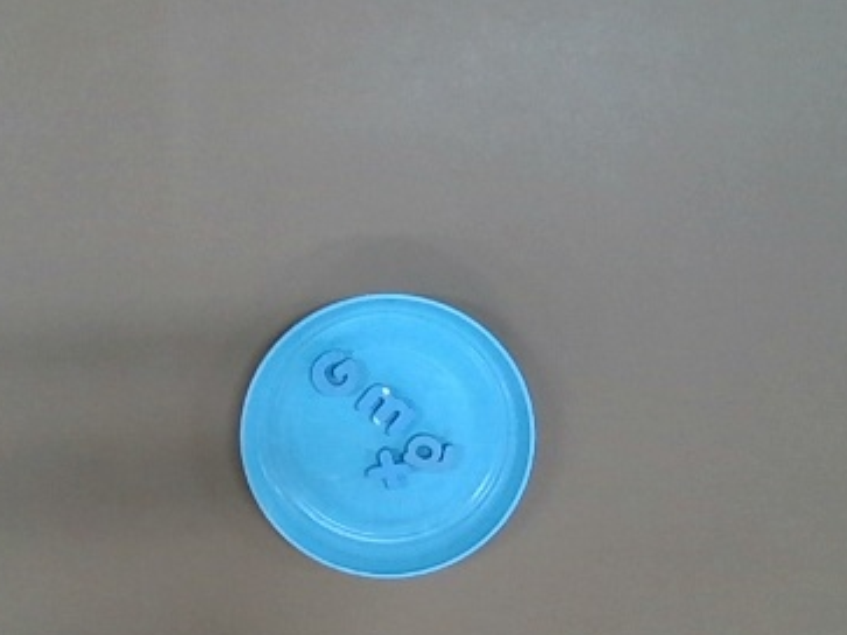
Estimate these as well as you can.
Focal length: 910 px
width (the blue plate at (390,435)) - 8 in.
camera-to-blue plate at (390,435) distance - 25 in.
